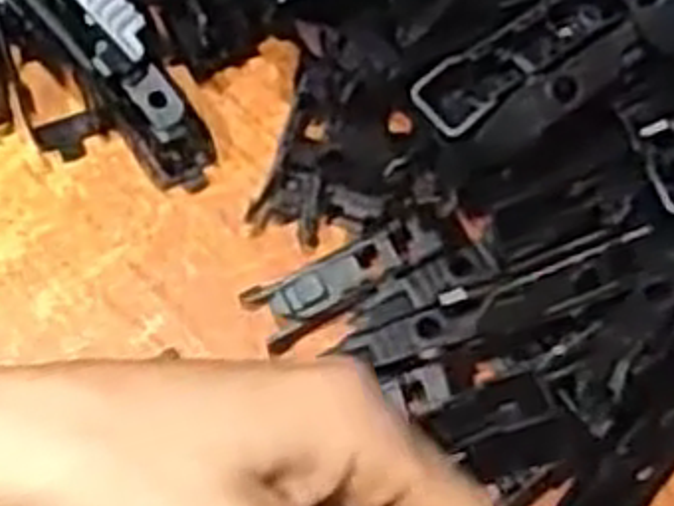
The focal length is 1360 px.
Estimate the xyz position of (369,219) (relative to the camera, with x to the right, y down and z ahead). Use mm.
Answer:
(9, -10, 411)

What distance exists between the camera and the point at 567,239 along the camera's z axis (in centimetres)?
39.3

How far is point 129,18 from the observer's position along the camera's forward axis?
1.329ft

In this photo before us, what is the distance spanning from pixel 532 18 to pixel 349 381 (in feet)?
0.501

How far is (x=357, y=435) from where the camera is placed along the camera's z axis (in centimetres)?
27.0

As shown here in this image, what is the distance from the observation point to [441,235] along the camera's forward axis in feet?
1.347

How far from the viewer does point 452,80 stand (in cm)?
38.0

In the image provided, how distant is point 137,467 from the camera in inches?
10.03

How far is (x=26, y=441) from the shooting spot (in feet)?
0.843

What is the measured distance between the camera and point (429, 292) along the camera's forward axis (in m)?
0.400

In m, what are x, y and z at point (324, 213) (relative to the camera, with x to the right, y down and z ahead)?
(-0.004, -0.012, 0.419)

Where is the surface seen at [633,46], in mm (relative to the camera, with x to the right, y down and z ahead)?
(80, -56, 383)

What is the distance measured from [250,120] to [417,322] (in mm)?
90

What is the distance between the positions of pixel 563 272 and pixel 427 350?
0.145 ft

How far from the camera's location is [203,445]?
0.843 feet
